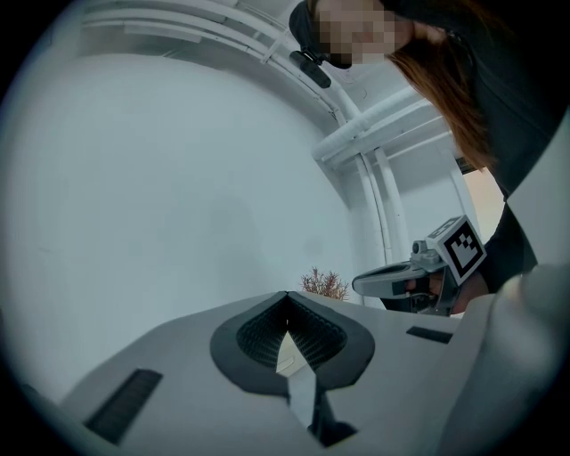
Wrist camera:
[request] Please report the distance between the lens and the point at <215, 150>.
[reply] The depth is 61.5 centimeters.
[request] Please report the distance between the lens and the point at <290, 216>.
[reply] The depth is 83.7 centimeters.
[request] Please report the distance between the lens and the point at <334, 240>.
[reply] The depth is 107.9 centimeters.
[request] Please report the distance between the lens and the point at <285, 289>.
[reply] The depth is 70.5 centimeters.
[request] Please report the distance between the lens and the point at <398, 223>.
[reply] The depth is 80.8 centimeters.
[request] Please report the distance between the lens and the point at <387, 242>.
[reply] The depth is 87.5 centimeters.
